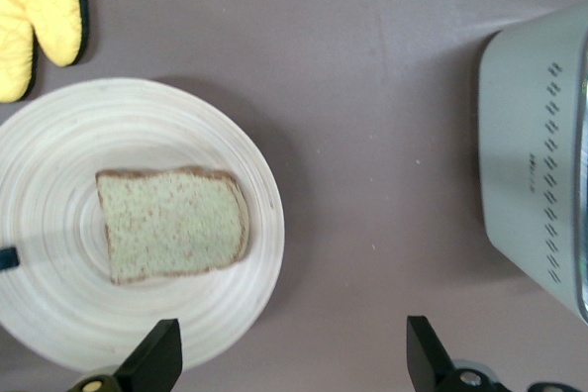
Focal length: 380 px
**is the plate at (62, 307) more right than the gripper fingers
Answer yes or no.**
No

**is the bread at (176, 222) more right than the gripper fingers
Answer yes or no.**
No

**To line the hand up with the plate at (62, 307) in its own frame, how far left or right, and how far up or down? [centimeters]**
Left by 27.5 centimeters, down by 10.8 centimeters

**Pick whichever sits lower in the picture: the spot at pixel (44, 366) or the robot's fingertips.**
The spot at pixel (44, 366)

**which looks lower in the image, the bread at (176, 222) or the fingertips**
The fingertips

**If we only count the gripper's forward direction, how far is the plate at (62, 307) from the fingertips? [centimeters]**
25.4 centimeters

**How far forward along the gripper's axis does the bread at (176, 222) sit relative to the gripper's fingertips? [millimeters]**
245 millimeters

